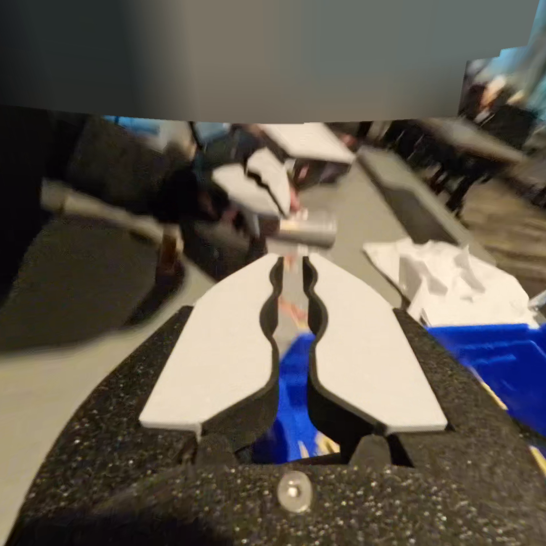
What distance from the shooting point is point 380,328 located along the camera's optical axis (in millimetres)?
85

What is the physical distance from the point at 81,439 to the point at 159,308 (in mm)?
282

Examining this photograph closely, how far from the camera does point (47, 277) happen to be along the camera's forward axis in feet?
1.094

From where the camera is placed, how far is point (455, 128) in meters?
2.615

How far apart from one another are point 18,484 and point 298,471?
248mm

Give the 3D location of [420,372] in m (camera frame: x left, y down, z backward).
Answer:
(-0.037, 0.024, -0.072)

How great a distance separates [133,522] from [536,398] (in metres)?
0.395

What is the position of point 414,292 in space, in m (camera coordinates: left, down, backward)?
(-0.207, 0.028, -0.427)

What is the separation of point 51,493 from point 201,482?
0.026m

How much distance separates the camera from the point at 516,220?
329.6 cm

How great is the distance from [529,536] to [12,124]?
353 millimetres

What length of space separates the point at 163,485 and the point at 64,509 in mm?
17

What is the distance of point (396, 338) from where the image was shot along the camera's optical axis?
0.269 ft

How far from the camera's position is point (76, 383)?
25.9 centimetres

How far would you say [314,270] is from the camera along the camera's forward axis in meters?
0.113

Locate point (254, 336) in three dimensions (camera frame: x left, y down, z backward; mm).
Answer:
(4, 17, -85)

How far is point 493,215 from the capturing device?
318.7 cm

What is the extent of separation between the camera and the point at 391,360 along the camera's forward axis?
0.076 meters
